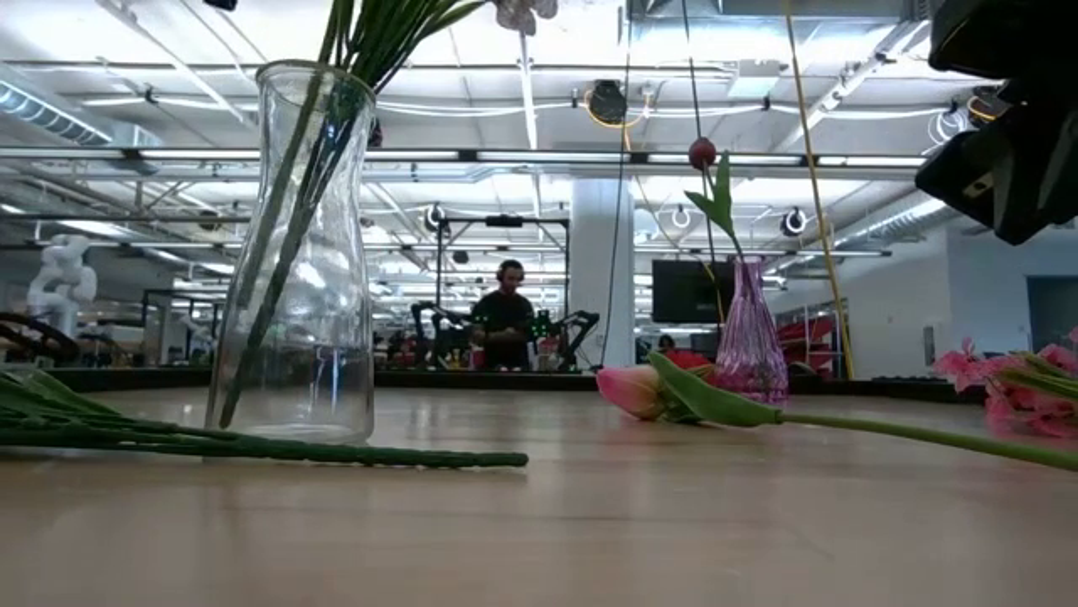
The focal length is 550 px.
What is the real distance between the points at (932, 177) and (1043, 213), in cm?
11.9
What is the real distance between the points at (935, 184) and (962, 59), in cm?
8.3
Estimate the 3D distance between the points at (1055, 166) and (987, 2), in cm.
8.7
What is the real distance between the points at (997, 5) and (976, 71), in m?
0.043
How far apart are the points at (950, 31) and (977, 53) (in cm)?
2.3
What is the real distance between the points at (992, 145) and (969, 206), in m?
0.067
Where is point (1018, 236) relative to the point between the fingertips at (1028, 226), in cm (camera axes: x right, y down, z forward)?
0.3, 0.4, 0.9
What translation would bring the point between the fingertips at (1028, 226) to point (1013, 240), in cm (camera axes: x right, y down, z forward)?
0.1, 0.5, 0.9
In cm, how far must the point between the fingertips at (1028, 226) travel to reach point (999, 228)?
1.2
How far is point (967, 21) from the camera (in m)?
0.278
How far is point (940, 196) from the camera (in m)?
0.354
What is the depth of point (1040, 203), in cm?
24.1
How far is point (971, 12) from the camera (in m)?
0.271
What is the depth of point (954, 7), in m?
0.287
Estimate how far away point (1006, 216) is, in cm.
26.2
